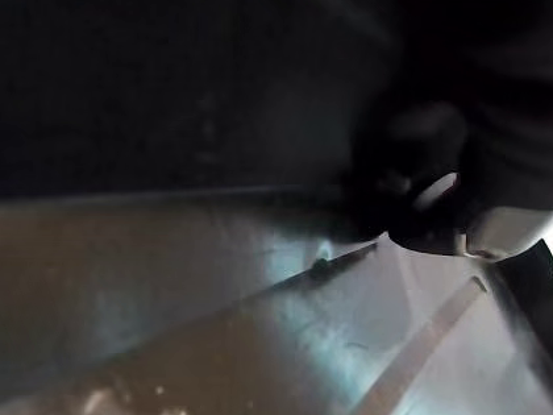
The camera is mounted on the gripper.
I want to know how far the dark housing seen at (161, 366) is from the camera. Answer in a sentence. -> The image puts the dark housing seen at (161, 366) at a depth of 7.5cm.
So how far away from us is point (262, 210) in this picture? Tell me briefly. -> Point (262, 210) is at a depth of 9.8cm.
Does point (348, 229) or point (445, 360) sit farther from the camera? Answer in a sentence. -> Between point (348, 229) and point (445, 360), the greater distance from the camera belongs to point (445, 360).
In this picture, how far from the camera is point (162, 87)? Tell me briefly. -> Looking through the camera, point (162, 87) is about 7.9cm away.
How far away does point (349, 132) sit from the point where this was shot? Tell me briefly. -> From the viewpoint of this photo, point (349, 132) is 8.9cm away.
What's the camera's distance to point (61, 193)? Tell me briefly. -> Measured from the camera, point (61, 193) is 7.3cm away.
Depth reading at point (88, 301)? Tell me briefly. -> The camera depth at point (88, 301) is 7.0cm.
